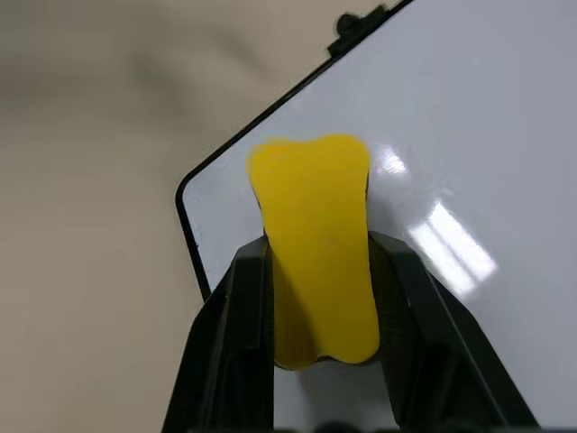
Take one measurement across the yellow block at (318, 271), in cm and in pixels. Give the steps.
Real span ≈ 5.6 cm
Endpoints: (306, 143), (326, 355)
Span in the image = √((326 - 306)² + (355 - 143)²) = 213 px
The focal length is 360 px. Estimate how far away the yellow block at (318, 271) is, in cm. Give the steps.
Distance from the camera = focal length · real span / span in the image = 360 · 5.6 / 213 = 9.5 cm
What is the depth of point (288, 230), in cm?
9.4
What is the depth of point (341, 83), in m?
0.149
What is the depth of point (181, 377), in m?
0.060
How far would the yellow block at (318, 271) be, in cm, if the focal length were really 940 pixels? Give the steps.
Distance from the camera = focal length · real span / span in the image = 940 · 5.6 / 213 = 24.7 cm
